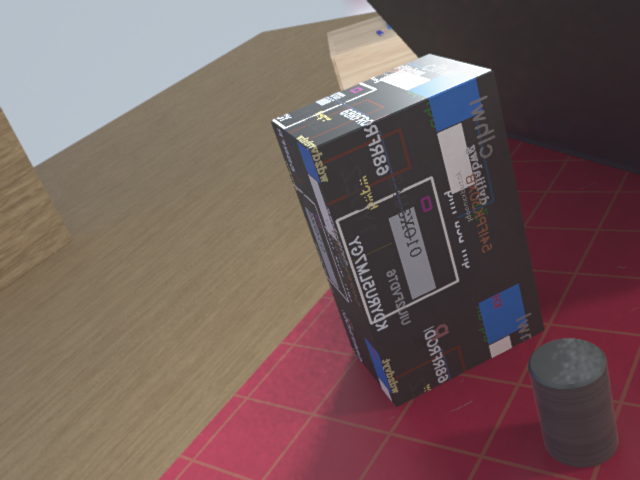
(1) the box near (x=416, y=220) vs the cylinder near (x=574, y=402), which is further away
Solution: The box
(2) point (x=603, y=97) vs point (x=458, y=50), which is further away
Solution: Point (x=458, y=50)
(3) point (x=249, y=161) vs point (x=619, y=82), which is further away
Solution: Point (x=249, y=161)
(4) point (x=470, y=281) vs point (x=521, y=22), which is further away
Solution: Point (x=521, y=22)
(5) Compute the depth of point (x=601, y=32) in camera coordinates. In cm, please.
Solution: 40.4 centimetres
